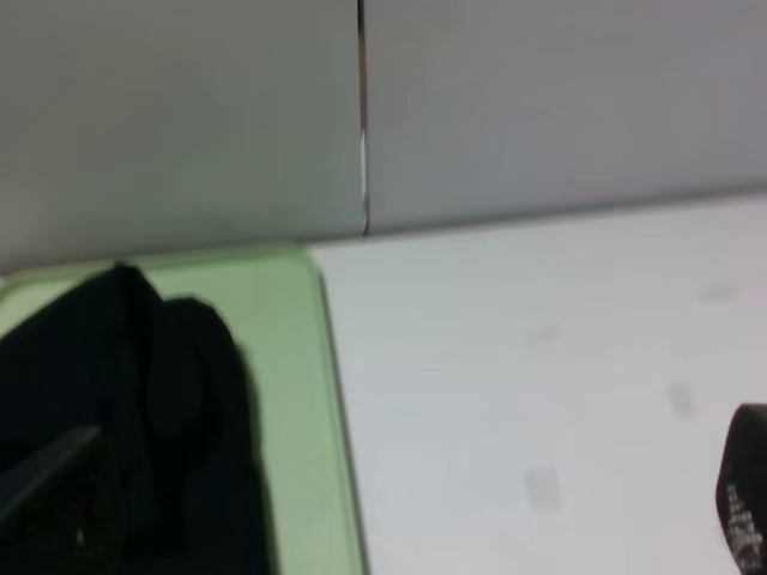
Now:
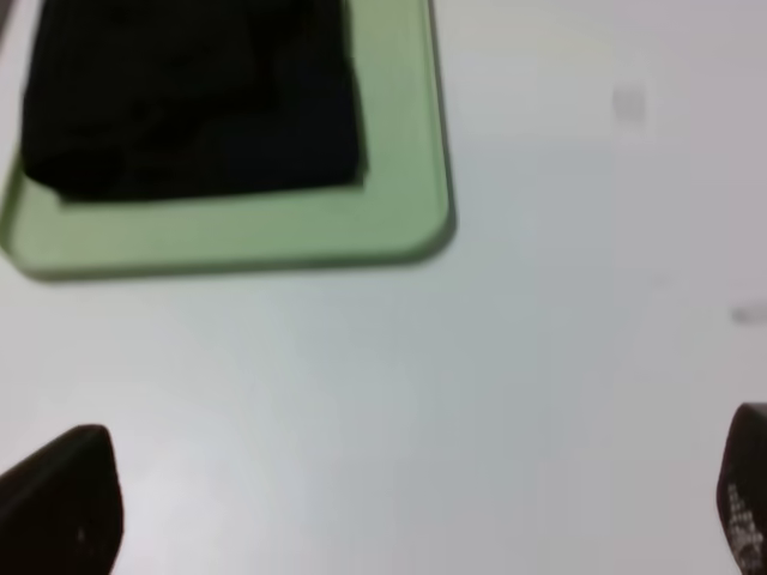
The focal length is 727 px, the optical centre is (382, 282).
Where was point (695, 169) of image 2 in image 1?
[627, 537]
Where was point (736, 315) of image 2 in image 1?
out of view
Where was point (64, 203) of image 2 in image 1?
out of view
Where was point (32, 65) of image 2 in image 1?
out of view
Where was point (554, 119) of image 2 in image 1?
[476, 487]
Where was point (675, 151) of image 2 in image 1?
[603, 516]
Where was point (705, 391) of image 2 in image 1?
out of view
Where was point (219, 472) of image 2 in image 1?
out of view
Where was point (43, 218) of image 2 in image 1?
out of view
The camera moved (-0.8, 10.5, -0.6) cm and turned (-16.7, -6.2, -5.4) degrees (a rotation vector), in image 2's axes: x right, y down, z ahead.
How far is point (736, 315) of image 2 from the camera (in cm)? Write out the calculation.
In image 1: out of view, so can't triangulate
Estimated depth ≈ 39.7 cm
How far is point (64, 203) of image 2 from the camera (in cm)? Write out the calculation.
In image 1: out of view, so can't triangulate
Estimated depth ≈ 44.5 cm
